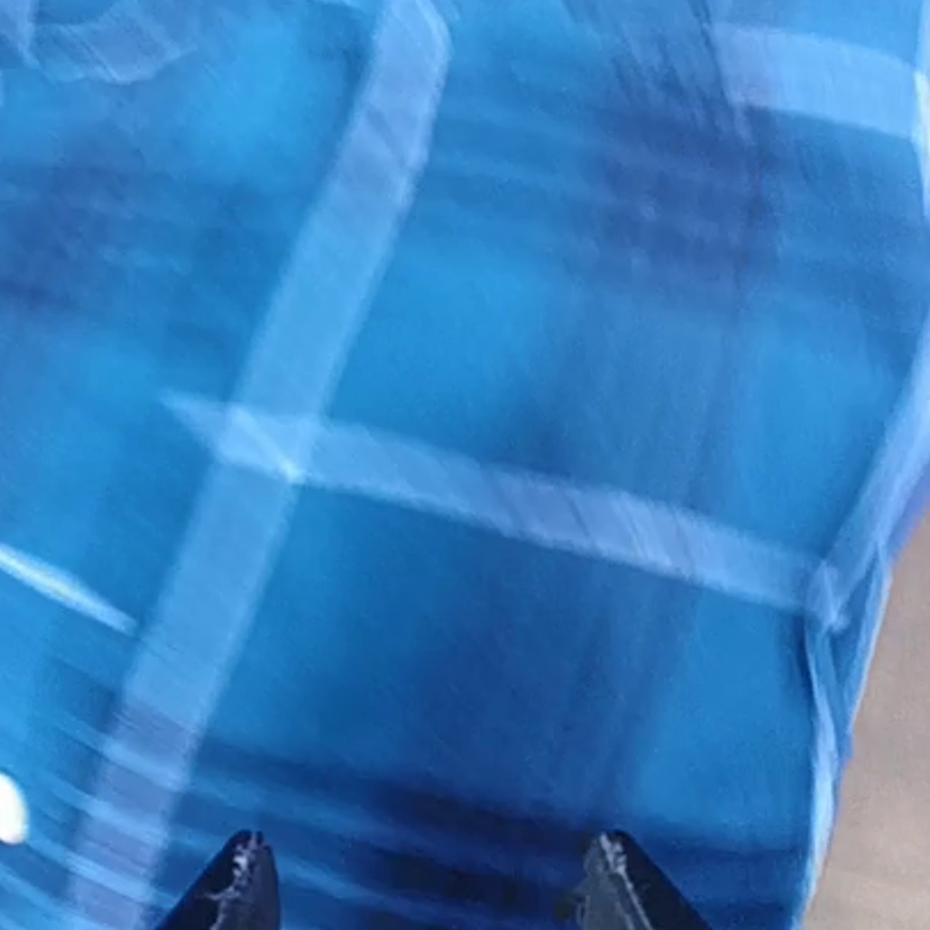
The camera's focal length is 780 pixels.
The approach depth from the fingertips to the cloth @ x=352, y=396 is about 0.061 metres.
To line up with the cloth @ x=352, y=396, the gripper must shift left.
In the gripper frame, the vertical correction needed to align with the cloth @ x=352, y=396 is 0.044 metres up.
